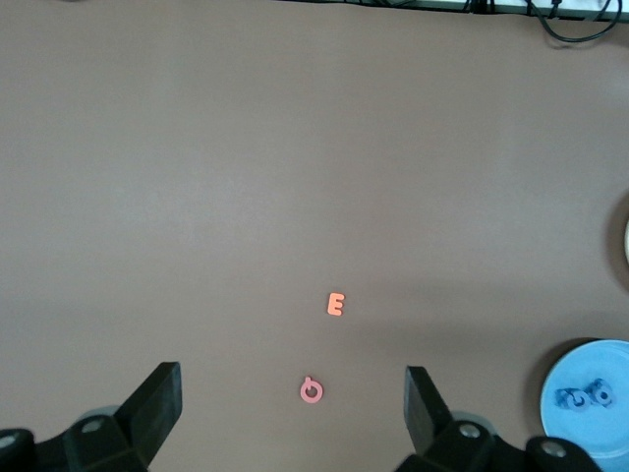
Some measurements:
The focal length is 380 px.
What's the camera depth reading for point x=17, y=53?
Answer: 57.4 cm
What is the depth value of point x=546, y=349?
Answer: 56.7 cm
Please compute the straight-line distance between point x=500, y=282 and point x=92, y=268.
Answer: 61.5 cm
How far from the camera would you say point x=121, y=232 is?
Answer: 57.2 cm
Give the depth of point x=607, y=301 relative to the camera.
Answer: 56.7 cm
